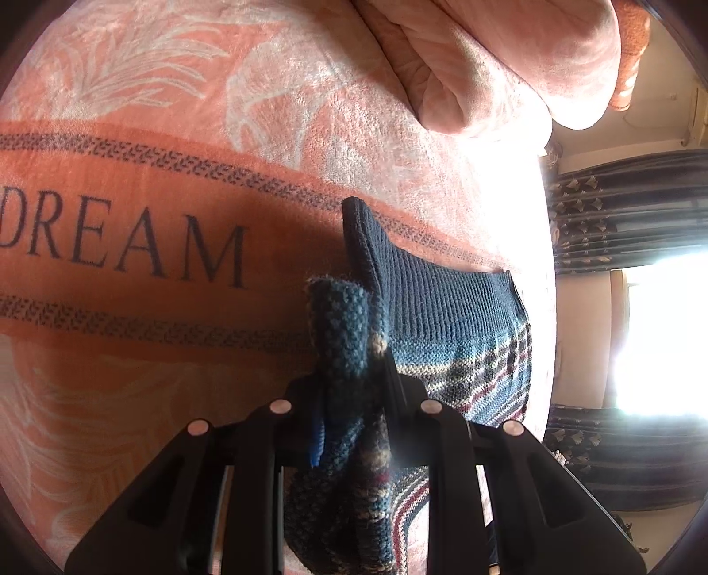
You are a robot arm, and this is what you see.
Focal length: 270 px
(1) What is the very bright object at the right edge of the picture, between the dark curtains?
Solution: A window
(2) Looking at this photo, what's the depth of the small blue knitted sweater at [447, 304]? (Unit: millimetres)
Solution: 258
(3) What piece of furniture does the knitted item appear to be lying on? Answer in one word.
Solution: Bed
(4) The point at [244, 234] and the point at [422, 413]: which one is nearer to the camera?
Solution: point at [422, 413]
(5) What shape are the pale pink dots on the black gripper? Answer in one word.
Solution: Round
